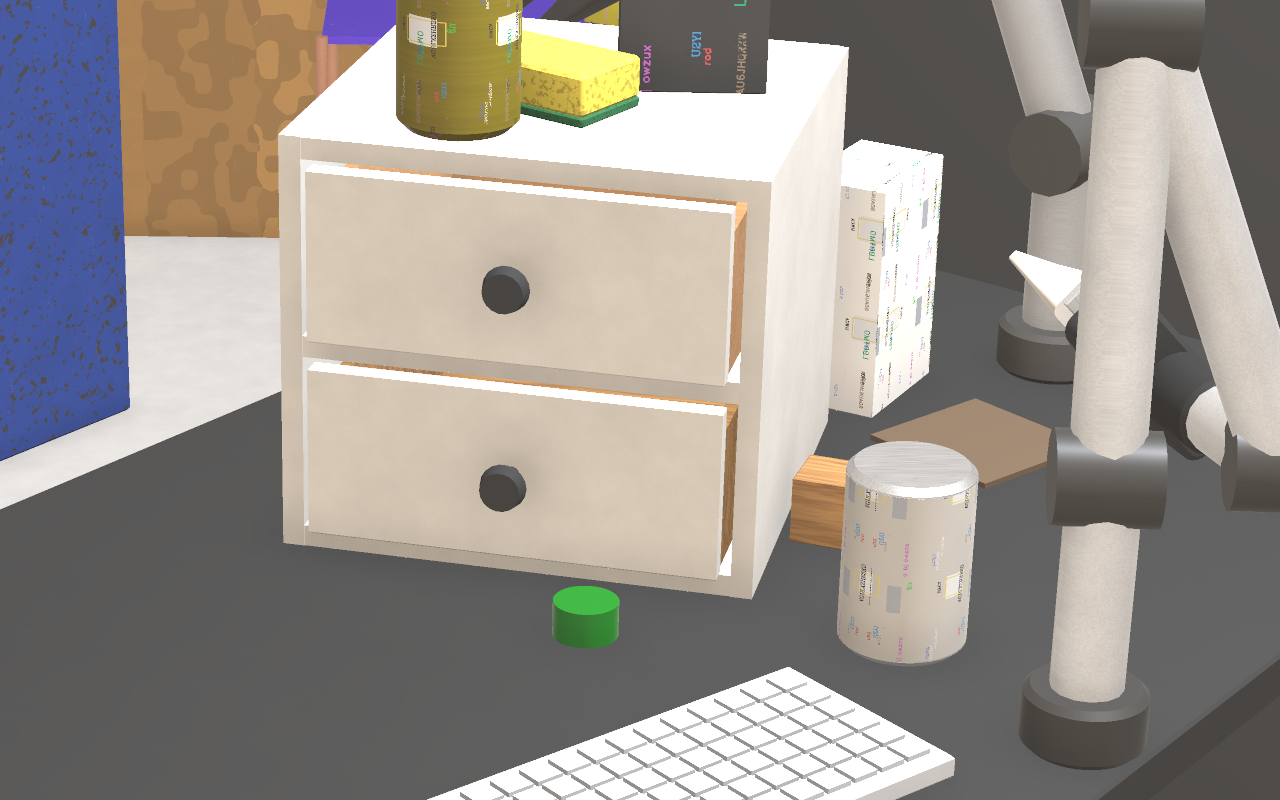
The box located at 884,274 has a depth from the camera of 2.13m.
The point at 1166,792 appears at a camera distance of 2.55m.
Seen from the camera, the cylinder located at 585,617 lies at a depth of 1.83m.
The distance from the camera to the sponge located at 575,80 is 1.88m.
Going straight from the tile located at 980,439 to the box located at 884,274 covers 0.13m.
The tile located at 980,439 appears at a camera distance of 2.13m.
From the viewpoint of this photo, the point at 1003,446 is 2.12m away.
